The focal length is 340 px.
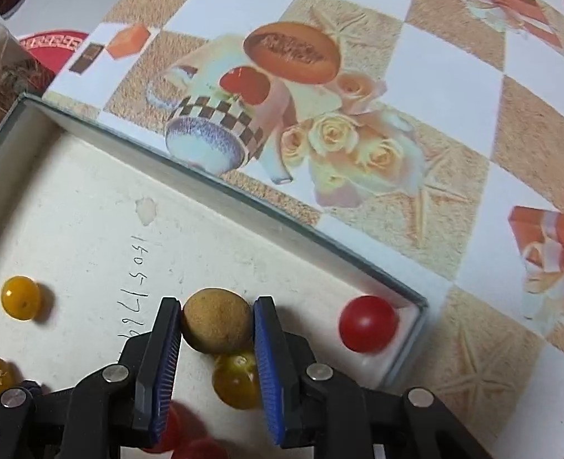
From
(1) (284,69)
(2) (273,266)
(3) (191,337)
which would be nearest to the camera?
(3) (191,337)

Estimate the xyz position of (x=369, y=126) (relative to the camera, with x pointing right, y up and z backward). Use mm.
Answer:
(43, 47, -153)

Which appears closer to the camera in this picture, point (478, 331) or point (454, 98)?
point (478, 331)

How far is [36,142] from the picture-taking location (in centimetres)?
15.4

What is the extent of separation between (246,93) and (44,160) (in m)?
0.121

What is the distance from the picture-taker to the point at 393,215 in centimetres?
14.3

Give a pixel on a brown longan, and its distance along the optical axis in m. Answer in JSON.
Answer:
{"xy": [216, 320], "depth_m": 0.112}

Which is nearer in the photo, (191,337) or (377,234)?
(191,337)

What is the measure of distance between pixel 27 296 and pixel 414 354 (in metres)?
0.175

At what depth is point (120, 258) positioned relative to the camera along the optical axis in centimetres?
14.1

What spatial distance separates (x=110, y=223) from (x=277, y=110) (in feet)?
0.316

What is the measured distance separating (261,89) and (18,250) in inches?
6.19

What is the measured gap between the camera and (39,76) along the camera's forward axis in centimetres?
36.3

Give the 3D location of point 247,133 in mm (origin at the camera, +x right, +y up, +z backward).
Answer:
(-15, 45, -156)

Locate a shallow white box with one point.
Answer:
(89, 143)

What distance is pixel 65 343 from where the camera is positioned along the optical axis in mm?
132

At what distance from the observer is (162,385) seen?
7.6 centimetres

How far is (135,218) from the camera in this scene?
0.476ft

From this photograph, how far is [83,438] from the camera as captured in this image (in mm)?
50
